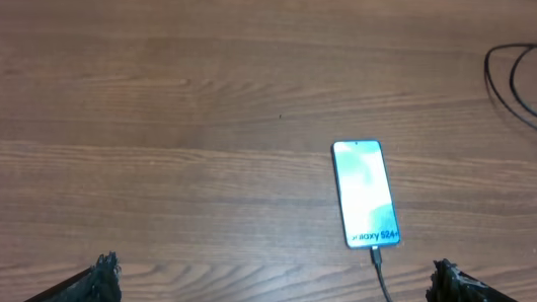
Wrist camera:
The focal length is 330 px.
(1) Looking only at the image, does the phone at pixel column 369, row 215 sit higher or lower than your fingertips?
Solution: higher
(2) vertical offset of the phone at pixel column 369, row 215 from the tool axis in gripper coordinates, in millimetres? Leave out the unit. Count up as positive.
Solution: -193
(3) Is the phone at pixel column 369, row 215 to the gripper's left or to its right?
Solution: right
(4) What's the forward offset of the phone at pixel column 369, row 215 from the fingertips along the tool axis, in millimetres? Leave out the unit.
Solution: 310
